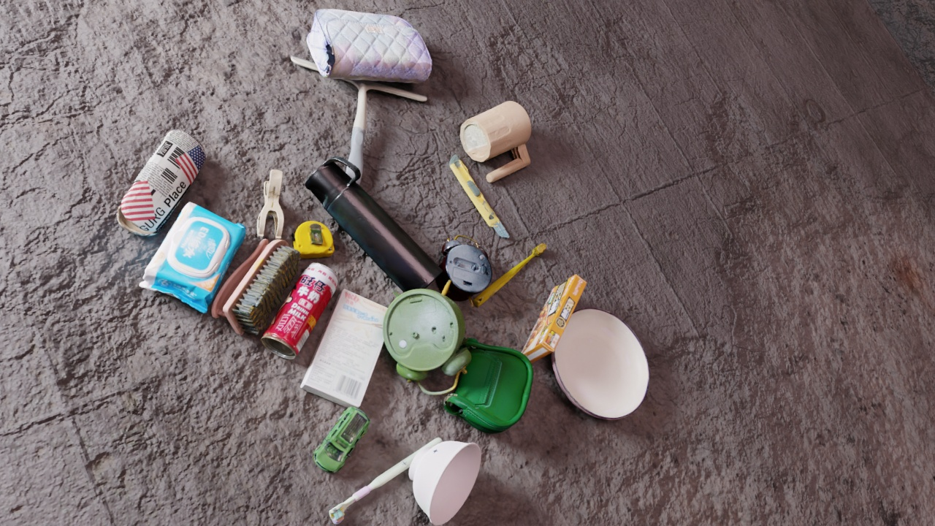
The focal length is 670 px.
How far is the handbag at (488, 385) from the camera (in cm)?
100.8
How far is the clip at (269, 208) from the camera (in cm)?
98.6
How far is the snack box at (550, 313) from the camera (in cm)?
110.4
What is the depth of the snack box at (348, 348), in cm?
95.9
